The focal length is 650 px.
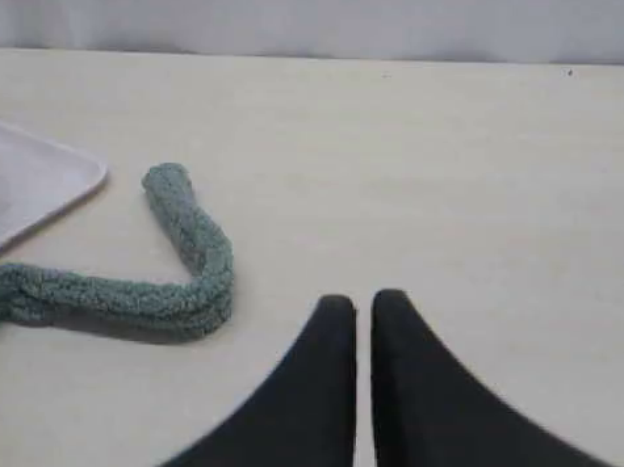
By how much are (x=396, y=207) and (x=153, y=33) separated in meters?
0.401

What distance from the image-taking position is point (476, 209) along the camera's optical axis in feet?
1.526

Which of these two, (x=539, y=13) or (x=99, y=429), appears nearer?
(x=99, y=429)

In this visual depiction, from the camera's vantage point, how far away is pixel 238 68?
0.676 metres

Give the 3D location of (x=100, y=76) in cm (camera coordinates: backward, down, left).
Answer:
(-66.3, -16.0, 21.5)

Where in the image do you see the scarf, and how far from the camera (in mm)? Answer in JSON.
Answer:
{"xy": [129, 301], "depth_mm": 362}

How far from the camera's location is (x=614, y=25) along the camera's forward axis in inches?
25.14

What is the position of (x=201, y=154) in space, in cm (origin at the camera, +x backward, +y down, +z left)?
(-53.6, -6.6, 9.1)

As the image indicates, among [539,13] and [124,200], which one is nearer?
[124,200]

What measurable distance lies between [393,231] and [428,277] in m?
0.051

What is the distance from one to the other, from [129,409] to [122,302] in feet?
0.187

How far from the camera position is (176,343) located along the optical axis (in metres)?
0.373

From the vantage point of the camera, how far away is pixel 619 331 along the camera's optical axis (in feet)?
1.209

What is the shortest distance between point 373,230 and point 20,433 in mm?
240

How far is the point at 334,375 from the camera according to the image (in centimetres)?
8.7

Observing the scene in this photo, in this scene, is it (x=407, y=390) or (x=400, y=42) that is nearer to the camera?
(x=407, y=390)

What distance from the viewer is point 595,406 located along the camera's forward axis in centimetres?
33.1

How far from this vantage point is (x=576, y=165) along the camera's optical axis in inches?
19.98
